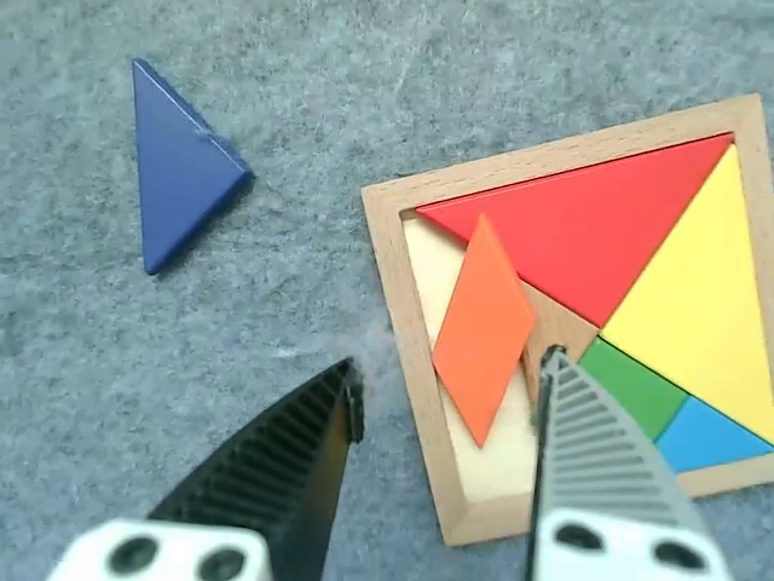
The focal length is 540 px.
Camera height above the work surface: 17.5 centimeters
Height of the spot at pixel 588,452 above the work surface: 8.5 centimeters
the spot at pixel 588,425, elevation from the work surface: 7.7 centimeters
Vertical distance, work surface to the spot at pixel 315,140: 0.0 centimeters
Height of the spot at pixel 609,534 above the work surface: 10.5 centimeters
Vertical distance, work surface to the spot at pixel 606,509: 9.8 centimeters
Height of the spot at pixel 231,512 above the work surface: 9.7 centimeters
